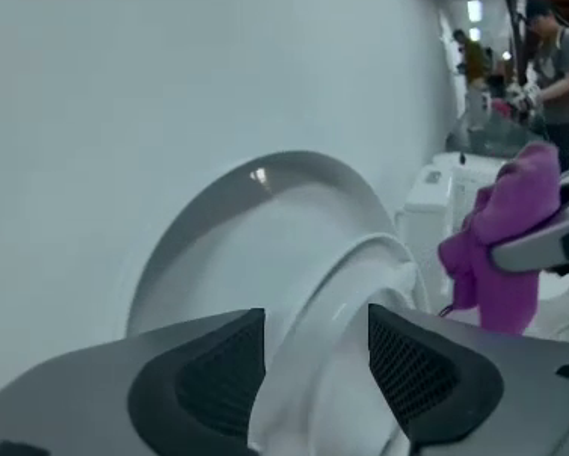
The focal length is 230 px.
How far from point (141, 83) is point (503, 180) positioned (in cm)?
51.6

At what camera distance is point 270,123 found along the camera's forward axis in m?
0.538

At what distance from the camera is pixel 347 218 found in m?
0.293

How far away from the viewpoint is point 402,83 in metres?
1.035

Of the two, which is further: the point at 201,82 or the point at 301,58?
the point at 301,58

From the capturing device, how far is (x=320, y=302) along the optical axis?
0.192 metres

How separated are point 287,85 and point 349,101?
31.0cm

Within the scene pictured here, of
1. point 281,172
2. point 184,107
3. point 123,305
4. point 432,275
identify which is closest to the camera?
point 123,305

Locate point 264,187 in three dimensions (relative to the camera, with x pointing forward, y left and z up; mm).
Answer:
(217, 19, 38)

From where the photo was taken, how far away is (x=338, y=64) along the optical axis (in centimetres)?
67.3

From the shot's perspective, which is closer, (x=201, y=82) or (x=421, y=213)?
(x=201, y=82)

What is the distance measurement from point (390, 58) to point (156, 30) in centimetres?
114.0

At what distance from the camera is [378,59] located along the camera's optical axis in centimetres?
84.3

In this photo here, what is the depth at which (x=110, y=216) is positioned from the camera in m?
0.347

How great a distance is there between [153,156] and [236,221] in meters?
0.287

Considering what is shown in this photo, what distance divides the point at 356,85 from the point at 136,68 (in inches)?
29.97

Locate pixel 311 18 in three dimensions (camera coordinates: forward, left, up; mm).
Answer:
(554, -69, 674)

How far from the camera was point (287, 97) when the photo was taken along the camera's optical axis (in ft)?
1.828

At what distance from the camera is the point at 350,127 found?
2.489ft

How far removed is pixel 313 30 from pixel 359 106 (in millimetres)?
342

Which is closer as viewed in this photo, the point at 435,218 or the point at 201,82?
the point at 201,82

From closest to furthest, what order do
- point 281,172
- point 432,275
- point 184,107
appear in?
point 281,172
point 184,107
point 432,275

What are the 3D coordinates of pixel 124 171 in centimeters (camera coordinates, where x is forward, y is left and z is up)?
(34.9, 27.6, 8.8)
